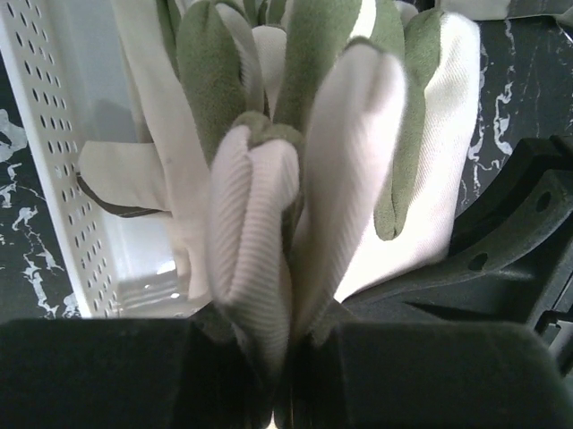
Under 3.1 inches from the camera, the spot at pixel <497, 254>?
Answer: No.
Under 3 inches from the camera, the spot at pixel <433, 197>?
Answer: No.
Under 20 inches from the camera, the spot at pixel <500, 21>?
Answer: Yes.
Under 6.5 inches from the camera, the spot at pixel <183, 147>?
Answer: No.
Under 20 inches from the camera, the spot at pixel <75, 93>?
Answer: Yes.
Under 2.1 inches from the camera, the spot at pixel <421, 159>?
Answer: No.
